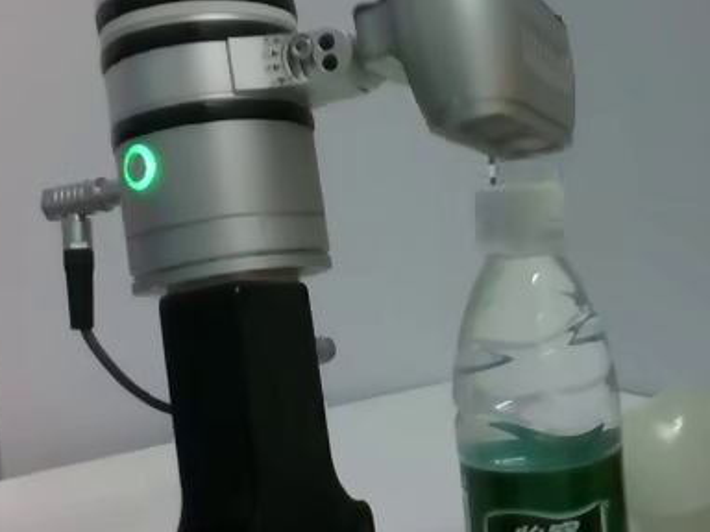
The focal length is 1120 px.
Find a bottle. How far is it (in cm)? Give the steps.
Position in the image: (535, 388)
Edge pixels: (457, 429), (618, 416)
Span in pixels = √((618 − 457)² + (429 − 416)²) = 162 px
Physical span ≈ 5.6 cm
Depth = focal length × physical span / span in pixels = 1120 × 5.6 / 162 = 38.7 cm
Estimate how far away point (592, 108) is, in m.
0.850
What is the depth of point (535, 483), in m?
0.377
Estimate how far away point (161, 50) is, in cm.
31.3
